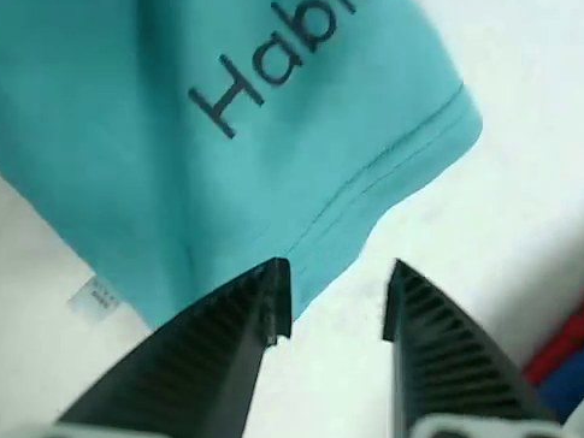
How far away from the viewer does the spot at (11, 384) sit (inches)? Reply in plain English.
The range from the camera to the spot at (11, 384) is 8.7 in.
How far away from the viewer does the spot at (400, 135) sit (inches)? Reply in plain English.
The range from the camera to the spot at (400, 135) is 7.8 in.
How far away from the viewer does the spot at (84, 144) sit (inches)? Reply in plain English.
The range from the camera to the spot at (84, 144) is 7.7 in.
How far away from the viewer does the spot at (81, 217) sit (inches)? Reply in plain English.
The range from the camera to the spot at (81, 217) is 8.0 in.
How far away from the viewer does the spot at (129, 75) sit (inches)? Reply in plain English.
The range from the camera to the spot at (129, 75) is 7.4 in.
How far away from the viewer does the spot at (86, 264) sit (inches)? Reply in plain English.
The range from the camera to the spot at (86, 264) is 8.3 in.
